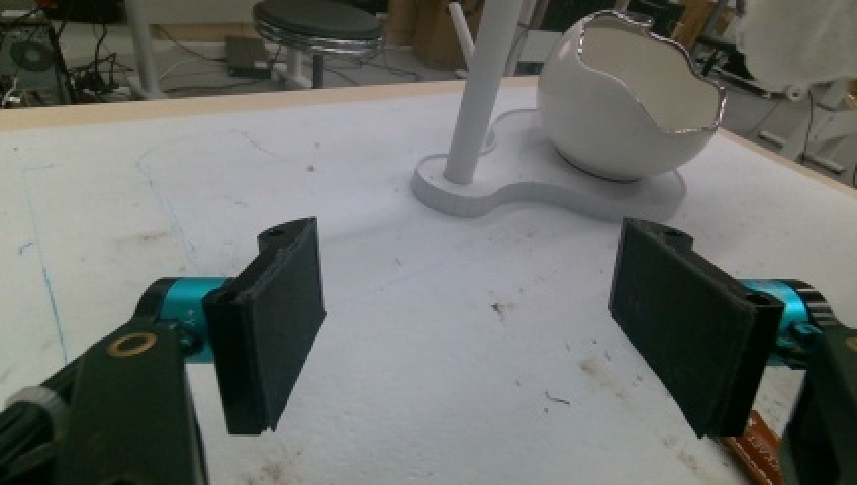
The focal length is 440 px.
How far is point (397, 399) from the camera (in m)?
0.174
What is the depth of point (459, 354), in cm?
19.8
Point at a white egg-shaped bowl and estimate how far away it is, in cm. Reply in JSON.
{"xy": [629, 106], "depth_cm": 28.3}
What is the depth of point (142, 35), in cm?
140.9
